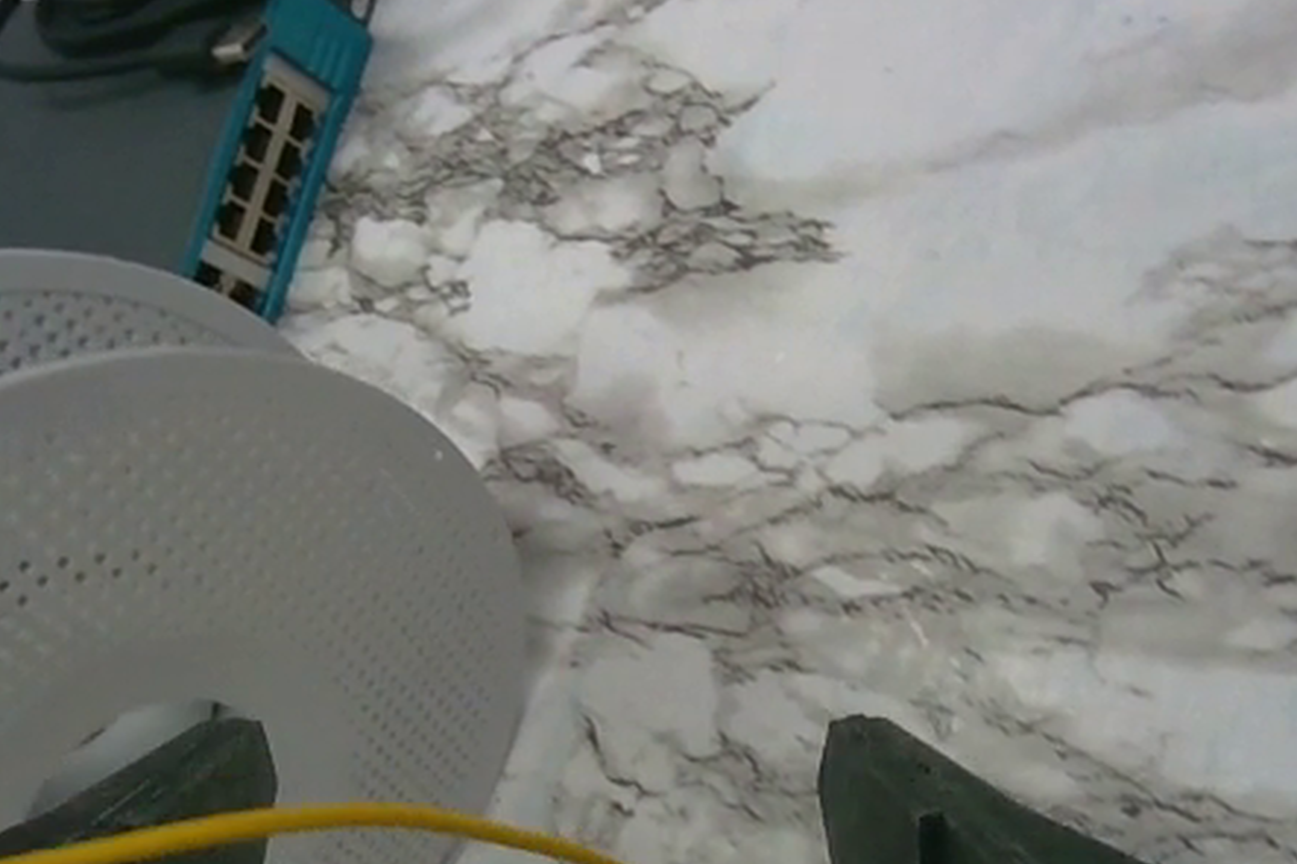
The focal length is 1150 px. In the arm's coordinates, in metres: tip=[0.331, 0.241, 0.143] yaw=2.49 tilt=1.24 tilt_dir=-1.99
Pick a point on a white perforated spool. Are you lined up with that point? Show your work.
White perforated spool: pixel (86, 540)
Spot straight below the gripper: (901, 824)
Gap right in the image ≈ -0.086 m
Gap up in the image ≈ 0.043 m
Image right, in the arm's axes = (cos(yaw), sin(yaw)) = (cos(2.49), sin(2.49)) = (-0.795, 0.606)
Image up, in the arm's axes = (-sin(yaw), cos(yaw)) = (-0.606, -0.795)
Move = gap right · image right + gap up · image up = -0.086 · (-0.795, 0.606) + 0.043 · (-0.606, -0.795) = (0.042, -0.086) m
New position = tip + move = (0.331, 0.241) + (0.042, -0.086) = (0.373, 0.155) m
Length of the move = √(0.042² + (-0.086)²) = 0.096 m
Lined up (within 0.02 m)? 0.096 ≥ 0.02, so no
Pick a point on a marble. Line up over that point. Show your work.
Marble: pixel (955, 311)
Spot straight below the gripper: (901, 824)
Gap right in the image ≈ 0.027 m
Gap up in the image ≈ 0.115 m
Image right, in the arm's axes = (cos(yaw), sin(yaw)) = (cos(2.49), sin(2.49)) = (-0.795, 0.606)
Image up, in the arm's axes = (-sin(yaw), cos(yaw)) = (-0.606, -0.795)
Move = gap right · image right + gap up · image up = 0.027 · (-0.795, 0.606) + 0.115 · (-0.606, -0.795) = (-0.091, -0.075) m
New position = tip + move = (0.331, 0.241) + (-0.091, -0.075) = (0.240, 0.166) m
Length of the move = √((-0.091)² + (-0.075)²) = 0.118 m
Lined up to begin with (within 0.02 m)? 0.118 ≥ 0.02, so no
